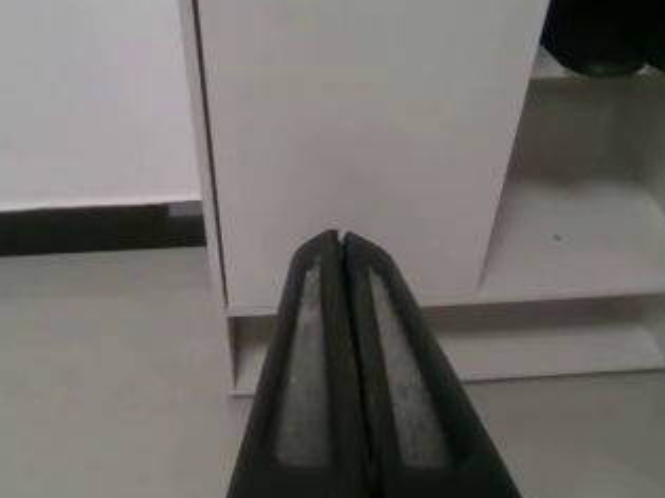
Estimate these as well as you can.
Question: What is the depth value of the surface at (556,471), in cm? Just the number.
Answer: 71.4

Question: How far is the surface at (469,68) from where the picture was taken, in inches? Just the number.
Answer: 20.3

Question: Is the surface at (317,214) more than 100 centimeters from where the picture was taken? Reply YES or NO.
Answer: NO

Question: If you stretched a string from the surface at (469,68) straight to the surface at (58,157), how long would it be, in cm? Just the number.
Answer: 52.7

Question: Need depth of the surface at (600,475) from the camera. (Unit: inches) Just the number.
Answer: 28.1

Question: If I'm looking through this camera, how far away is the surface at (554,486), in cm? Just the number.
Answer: 70.2

